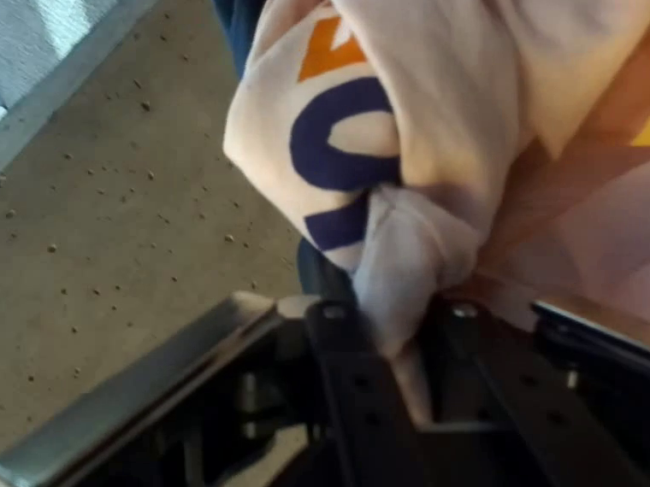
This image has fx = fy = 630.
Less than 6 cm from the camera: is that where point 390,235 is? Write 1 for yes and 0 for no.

0

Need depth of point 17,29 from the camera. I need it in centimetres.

167.9 cm

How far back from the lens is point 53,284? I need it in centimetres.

30.8 cm

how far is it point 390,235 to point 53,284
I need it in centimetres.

22.7 cm

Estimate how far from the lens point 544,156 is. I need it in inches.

6.6 in

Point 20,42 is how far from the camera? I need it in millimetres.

1713 mm

